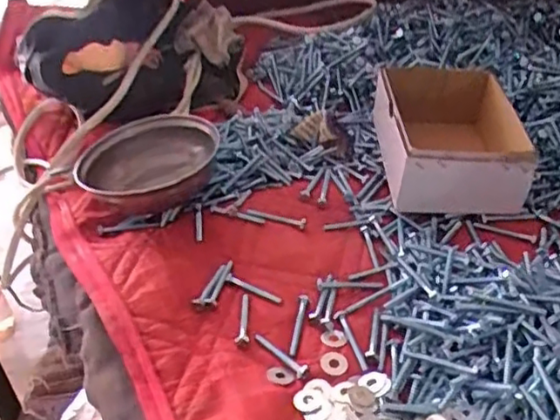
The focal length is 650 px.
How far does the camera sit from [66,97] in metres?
0.682

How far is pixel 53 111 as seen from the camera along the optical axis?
721 millimetres

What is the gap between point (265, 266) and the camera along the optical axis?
0.591m

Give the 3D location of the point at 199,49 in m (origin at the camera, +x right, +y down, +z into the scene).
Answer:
(-0.101, -0.202, 0.816)

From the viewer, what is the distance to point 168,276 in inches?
22.24

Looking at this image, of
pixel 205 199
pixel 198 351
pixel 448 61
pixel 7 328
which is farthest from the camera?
pixel 7 328

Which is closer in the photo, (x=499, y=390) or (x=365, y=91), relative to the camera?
(x=499, y=390)

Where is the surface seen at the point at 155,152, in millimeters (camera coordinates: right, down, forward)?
(-128, -59, 666)

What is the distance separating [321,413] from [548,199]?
363 mm

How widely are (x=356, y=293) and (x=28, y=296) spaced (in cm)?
70.9

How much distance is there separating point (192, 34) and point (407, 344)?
0.472m

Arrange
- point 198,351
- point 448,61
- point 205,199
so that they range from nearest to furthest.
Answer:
point 198,351, point 205,199, point 448,61

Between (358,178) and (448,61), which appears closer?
(358,178)

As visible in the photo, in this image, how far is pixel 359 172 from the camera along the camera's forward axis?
70.3 cm

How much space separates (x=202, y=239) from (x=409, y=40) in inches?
16.50

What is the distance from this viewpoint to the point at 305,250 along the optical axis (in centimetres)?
59.8

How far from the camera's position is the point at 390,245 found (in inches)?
24.12

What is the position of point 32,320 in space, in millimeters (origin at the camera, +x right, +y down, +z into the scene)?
(-426, 190, 1126)

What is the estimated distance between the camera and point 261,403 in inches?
18.70

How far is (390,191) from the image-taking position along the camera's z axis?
672mm

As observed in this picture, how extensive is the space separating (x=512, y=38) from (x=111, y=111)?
491 mm

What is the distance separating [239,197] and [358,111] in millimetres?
224

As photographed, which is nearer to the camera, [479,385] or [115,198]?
[479,385]
